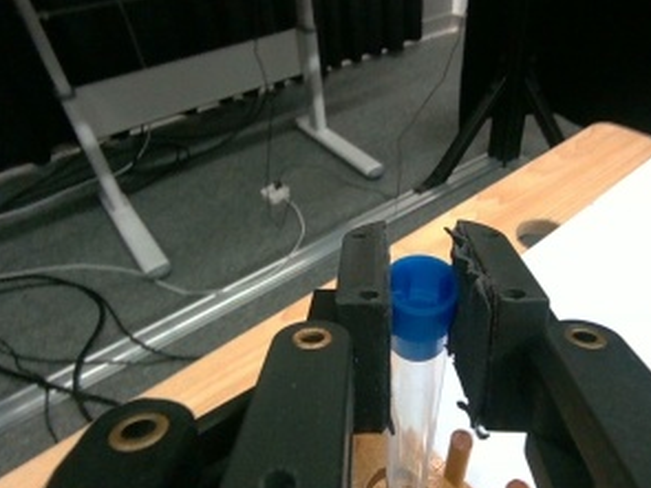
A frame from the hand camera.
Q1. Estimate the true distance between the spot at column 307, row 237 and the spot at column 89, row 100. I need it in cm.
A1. 71.2 cm

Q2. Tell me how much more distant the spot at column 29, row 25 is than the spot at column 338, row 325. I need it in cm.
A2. 112.0 cm

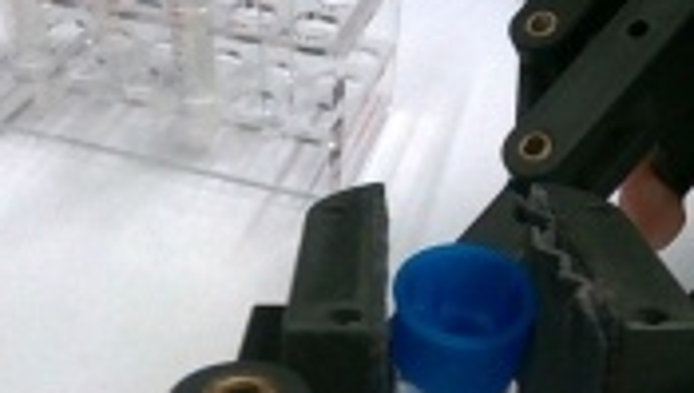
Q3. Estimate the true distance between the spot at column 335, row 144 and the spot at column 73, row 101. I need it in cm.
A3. 13.1 cm

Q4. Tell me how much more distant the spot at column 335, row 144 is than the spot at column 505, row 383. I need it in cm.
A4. 21.9 cm

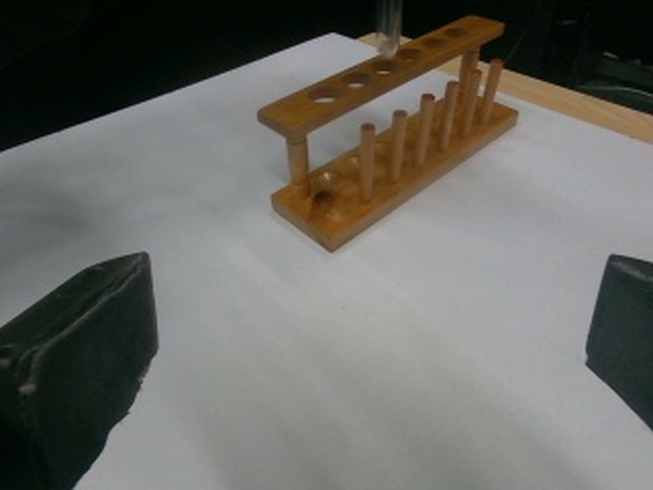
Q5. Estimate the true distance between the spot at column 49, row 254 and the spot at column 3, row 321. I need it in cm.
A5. 6.0 cm

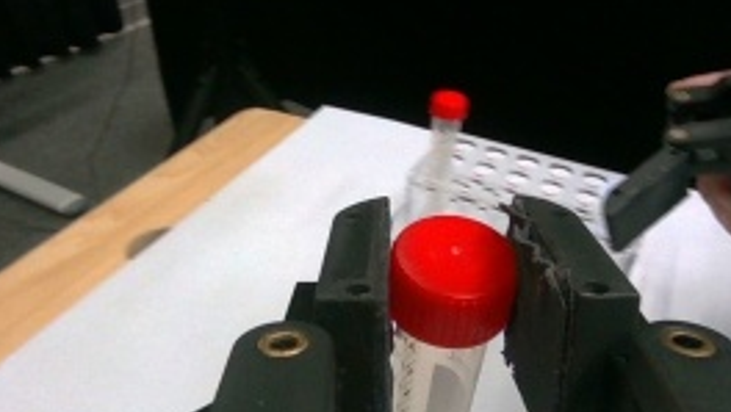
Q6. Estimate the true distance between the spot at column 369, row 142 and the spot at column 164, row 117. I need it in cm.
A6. 156.9 cm

